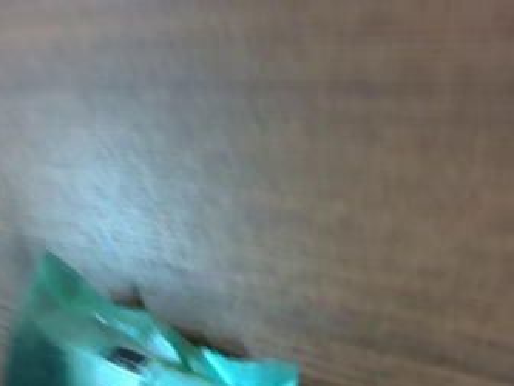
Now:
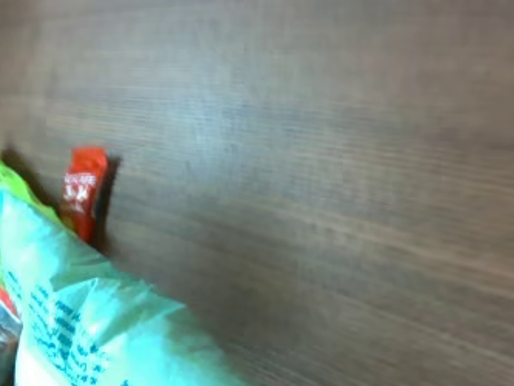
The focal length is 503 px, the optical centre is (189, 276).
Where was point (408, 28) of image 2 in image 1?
[234, 148]
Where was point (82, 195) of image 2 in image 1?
out of view
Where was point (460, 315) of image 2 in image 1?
out of view
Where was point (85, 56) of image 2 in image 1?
out of view
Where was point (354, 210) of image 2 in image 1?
out of view
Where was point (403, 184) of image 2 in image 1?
out of view
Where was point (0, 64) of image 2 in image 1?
out of view
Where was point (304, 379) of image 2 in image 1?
out of view
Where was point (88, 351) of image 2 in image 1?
out of view
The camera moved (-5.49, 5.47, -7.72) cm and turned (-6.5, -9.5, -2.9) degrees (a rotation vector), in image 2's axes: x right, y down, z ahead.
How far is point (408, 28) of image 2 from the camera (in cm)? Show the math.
Same point in image 1: (234, 148)
Lens distortion: small
Corrected for the turn = (234, 148) rotated by (6.5, 9.5, 2.9) degrees = (332, 85)
Parallax in x = 332 - 408 = -76 px
Pixels from centre = 332 - 189 = 143 px
Depth = (focal length · move right - pixels from centre · move ahead) / parallax = (503 · (-5.49) - 143 · (-7.72)) / (-76) = (-2761.47 - (-1103.96)) / (-76) = -1657.51 / (-76) = 21.8 cm
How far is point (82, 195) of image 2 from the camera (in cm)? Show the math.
Same point in image 1: out of view, so can't triangulate
Estimated depth ≈ 29.8 cm
